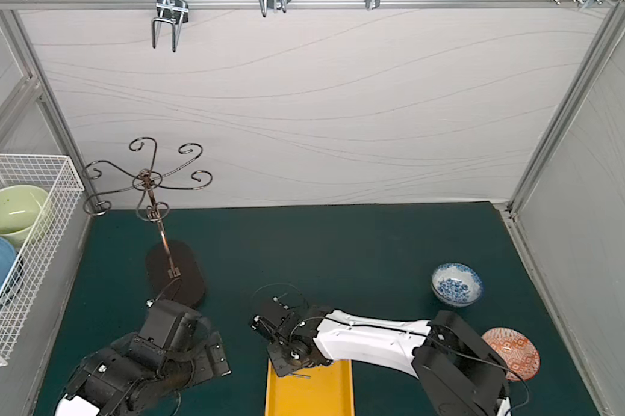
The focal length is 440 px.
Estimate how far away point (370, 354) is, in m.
0.605
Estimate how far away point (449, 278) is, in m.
1.055
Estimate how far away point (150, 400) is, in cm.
51.4
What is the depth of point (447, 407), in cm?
53.2
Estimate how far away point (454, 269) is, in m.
1.050
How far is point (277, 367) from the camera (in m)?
0.847
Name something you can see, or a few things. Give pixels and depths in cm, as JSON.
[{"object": "blue white patterned bowl", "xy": [457, 285], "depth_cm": 105.9}, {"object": "bronze hook stand", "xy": [176, 274], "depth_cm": 107.2}]
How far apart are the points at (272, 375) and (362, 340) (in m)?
0.308
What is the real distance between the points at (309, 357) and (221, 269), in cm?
44.5
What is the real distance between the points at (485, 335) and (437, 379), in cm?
48.1
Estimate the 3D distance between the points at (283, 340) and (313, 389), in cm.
22.7
